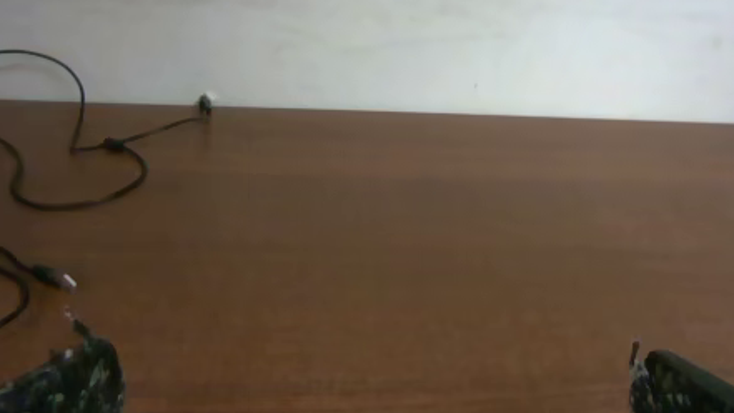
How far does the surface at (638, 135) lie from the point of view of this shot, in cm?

59.2 cm or so.

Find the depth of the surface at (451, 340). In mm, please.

It's about 332 mm away.

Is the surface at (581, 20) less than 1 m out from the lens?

Yes.

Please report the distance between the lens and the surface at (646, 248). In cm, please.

That's 41.4 cm.

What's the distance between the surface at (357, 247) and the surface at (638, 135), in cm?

Around 38.1 cm, point to point.

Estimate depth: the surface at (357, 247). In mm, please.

Around 406 mm.

